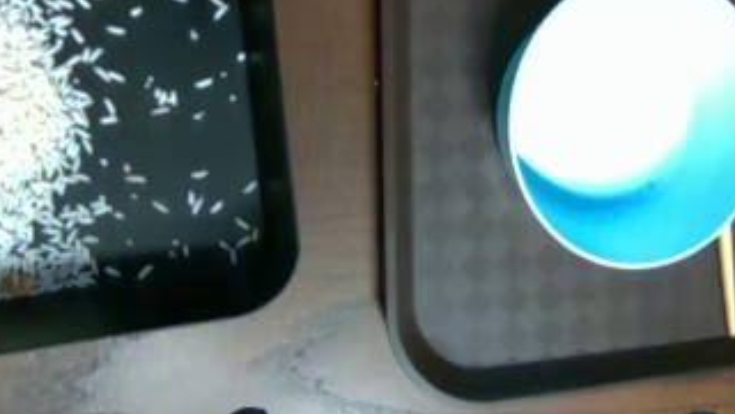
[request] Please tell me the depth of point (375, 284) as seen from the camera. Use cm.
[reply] 32.7
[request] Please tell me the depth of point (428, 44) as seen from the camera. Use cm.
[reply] 31.3
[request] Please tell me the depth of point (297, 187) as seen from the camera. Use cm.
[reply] 31.4
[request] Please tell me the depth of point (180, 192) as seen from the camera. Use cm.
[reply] 30.4
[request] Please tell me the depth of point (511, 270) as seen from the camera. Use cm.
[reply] 33.6
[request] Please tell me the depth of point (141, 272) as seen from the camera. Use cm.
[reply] 30.6
